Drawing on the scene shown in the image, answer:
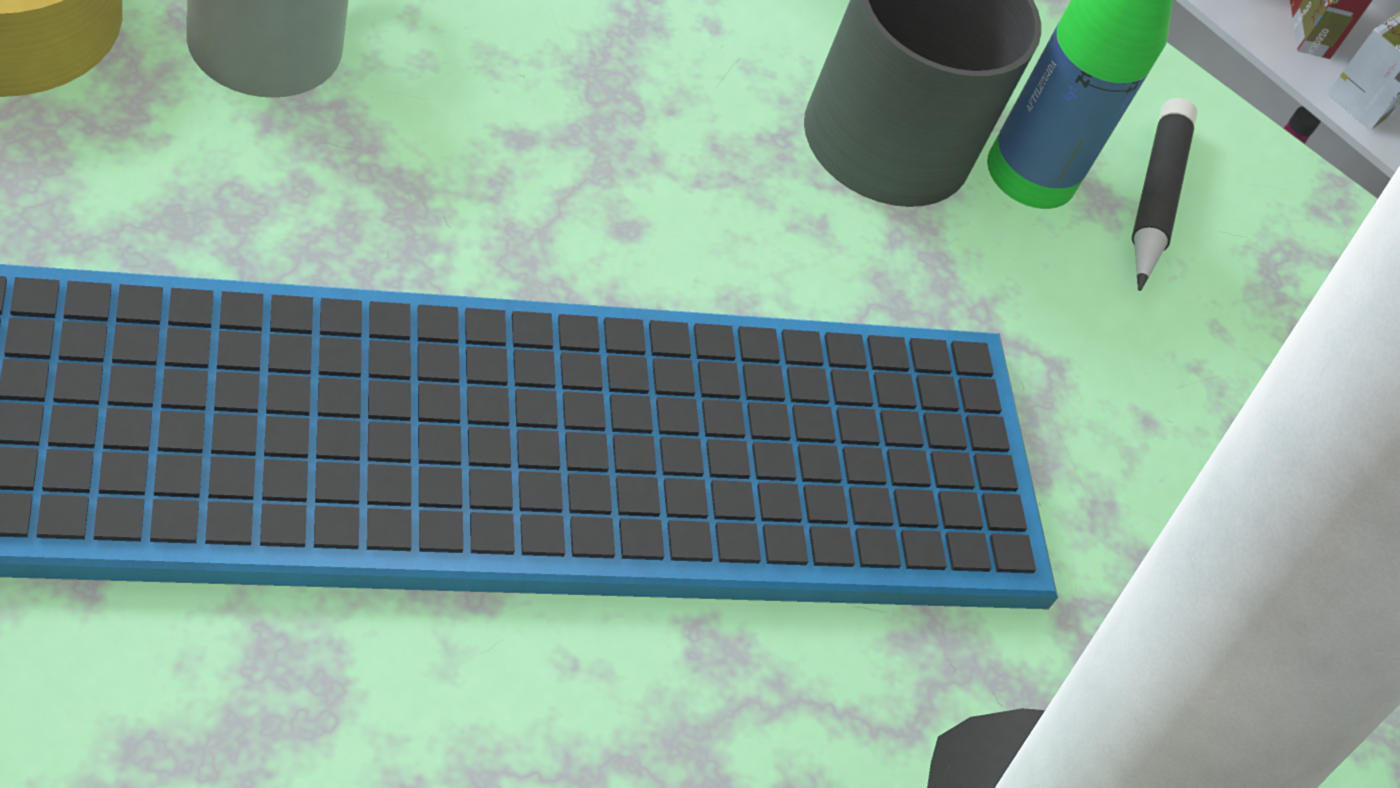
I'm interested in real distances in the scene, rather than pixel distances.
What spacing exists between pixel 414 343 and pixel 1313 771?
415 millimetres

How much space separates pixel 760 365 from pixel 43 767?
31.5 cm

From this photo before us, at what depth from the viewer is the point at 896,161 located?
832 millimetres

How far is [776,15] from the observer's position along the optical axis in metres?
0.909

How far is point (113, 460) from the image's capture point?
669 millimetres

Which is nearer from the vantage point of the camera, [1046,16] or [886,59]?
[886,59]

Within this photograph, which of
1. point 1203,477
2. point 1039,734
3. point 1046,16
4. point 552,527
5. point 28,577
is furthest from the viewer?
point 1046,16

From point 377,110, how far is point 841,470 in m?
0.261

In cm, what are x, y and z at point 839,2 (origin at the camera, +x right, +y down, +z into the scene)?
(7.0, -19.5, 92.5)

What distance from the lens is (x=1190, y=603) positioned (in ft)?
1.303

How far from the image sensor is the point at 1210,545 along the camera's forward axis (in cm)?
38.7

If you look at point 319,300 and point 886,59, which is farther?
point 886,59

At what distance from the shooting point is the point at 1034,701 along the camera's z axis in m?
0.723

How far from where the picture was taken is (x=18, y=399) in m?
0.677

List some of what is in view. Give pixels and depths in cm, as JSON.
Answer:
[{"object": "marker", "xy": [1162, 185], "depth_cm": 88.0}]

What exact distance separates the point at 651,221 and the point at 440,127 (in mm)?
102

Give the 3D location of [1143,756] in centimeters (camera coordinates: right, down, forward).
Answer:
(10.4, 8.5, 43.3)

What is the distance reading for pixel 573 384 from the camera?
28.96 inches
